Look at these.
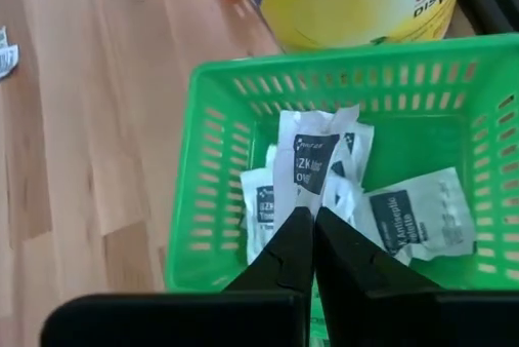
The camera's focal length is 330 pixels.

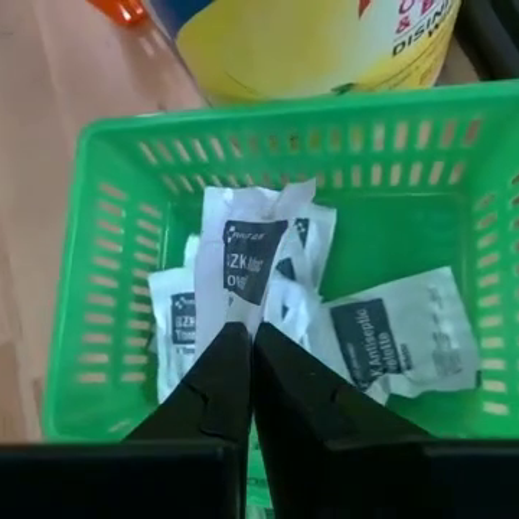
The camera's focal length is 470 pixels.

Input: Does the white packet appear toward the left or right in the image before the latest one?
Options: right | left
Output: right
